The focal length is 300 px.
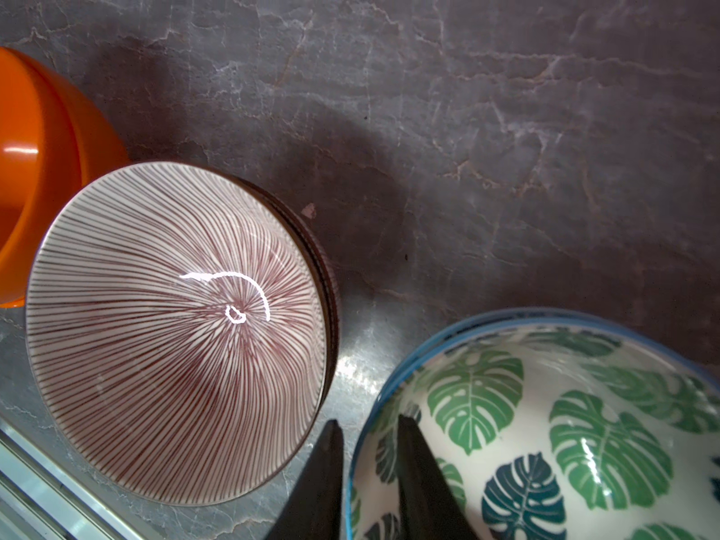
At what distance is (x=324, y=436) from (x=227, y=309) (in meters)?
0.09

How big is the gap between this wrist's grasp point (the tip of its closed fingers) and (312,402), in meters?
0.02

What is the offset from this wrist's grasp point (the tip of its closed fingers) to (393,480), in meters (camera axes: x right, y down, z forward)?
(0.010, 0.022, 0.015)

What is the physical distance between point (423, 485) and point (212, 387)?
0.12m

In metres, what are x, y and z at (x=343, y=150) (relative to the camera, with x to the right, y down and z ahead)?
(-0.009, -0.060, 0.162)

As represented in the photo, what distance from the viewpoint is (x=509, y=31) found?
5.49 inches

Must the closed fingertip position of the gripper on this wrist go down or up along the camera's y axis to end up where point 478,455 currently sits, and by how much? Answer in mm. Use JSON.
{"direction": "down", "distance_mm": 26}

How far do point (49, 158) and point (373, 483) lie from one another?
6.51 inches

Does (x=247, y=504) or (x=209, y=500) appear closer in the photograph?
(x=209, y=500)

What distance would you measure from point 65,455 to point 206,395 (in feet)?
0.58

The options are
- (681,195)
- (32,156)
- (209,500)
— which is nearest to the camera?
(209,500)

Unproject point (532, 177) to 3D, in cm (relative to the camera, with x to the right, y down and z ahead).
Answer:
(8.3, -4.1, 14.3)

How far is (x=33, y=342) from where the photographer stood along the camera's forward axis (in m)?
0.11

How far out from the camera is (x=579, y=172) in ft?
0.45

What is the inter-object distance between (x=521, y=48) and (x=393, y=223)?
96 millimetres

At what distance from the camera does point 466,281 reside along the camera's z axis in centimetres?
15.3

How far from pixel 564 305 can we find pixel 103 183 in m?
0.20

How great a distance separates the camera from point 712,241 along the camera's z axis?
0.13m

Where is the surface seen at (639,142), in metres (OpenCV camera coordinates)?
(0.125, -0.053, 0.132)

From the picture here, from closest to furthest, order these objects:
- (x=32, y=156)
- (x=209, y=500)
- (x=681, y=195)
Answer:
1. (x=209, y=500)
2. (x=681, y=195)
3. (x=32, y=156)

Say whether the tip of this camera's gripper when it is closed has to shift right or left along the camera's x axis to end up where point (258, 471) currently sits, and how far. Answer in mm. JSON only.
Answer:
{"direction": "left", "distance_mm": 39}

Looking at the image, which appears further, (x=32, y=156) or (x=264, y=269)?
(x=32, y=156)

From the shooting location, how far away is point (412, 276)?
0.16 meters

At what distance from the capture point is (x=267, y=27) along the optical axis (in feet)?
0.54

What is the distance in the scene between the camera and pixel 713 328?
13.1cm

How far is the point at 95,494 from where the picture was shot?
0.733 ft

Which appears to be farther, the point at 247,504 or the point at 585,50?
the point at 247,504
